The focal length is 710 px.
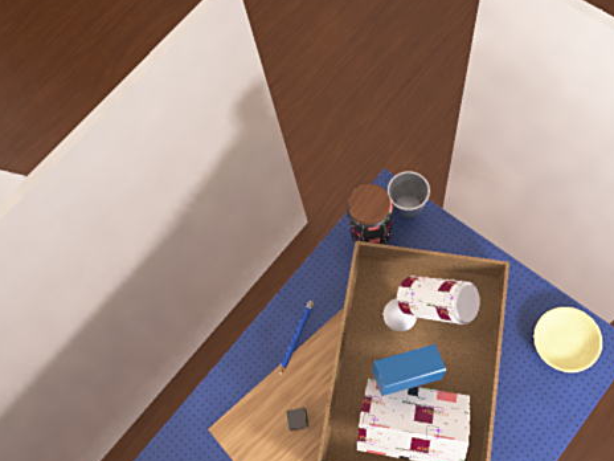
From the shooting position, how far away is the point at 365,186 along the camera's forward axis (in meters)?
1.198

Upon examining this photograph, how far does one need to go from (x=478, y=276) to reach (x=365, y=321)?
0.703 ft

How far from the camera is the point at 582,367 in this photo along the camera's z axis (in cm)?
116.5

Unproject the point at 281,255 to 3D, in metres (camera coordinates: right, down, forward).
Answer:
(-0.076, 0.074, 2.152)

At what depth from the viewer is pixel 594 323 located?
1.187 m

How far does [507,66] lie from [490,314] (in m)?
0.471

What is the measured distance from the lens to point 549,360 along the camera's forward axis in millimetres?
1180

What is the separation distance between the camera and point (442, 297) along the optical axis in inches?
43.19

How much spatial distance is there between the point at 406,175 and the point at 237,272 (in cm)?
81.1

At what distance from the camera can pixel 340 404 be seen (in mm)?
1204

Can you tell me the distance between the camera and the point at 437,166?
7.215 feet

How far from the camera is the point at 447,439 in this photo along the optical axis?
1.065m

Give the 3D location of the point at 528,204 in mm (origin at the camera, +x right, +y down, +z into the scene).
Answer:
(537, -62, 1724)
